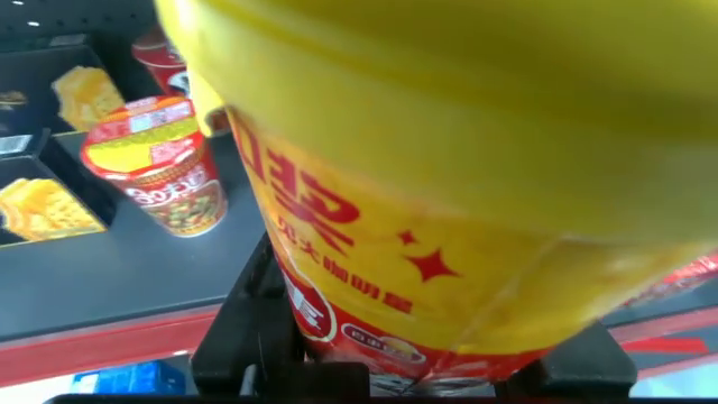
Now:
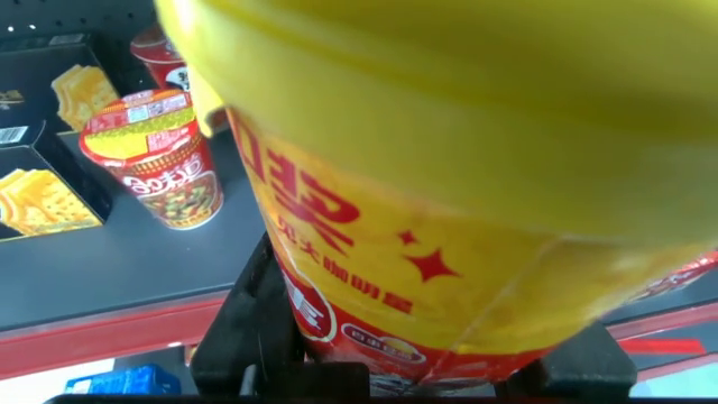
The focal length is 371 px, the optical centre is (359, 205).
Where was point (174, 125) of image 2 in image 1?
[177, 135]
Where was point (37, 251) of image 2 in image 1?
[42, 257]
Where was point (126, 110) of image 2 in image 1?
[128, 118]
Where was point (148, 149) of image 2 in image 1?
[152, 162]
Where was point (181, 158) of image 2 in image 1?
[184, 170]
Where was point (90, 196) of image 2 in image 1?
[94, 204]
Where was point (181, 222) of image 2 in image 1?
[184, 230]
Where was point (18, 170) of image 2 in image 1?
[21, 179]
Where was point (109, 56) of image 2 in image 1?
[111, 58]
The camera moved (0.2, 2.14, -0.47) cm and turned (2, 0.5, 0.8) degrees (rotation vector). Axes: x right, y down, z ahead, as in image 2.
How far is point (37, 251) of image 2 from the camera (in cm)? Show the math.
In image 1: (42, 257)
Lens distortion: small
Without the rotation = (42, 257) rotated by (-2, -0.5, -0.8) degrees = (35, 275)
Shift in y = 275 - 251 = 24 px
Pixels from centre = 275 - 205 = 70 px
Depth = (focal length · move down - pixels from centre · move ahead) / shift = (371 · 2.14 - 70 · (-0.47)) / 24 = (793.94 - (-32.9)) / 24 = 826.84 / 24 = 34.5 cm
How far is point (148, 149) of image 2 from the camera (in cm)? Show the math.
In image 1: (152, 162)
Lens distortion: small
Without the rotation = (152, 162) rotated by (-2, -0.5, -0.8) degrees = (148, 178)
Shift in y = 178 - 149 = 29 px
Pixels from centre = 178 - 205 = -27 px
Depth = (focal length · move down - pixels from centre · move ahead) / shift = (371 · 2.14 - (-27) · (-0.47)) / 29 = (793.94 - 12.69) / 29 = 781.25 / 29 = 26.9 cm
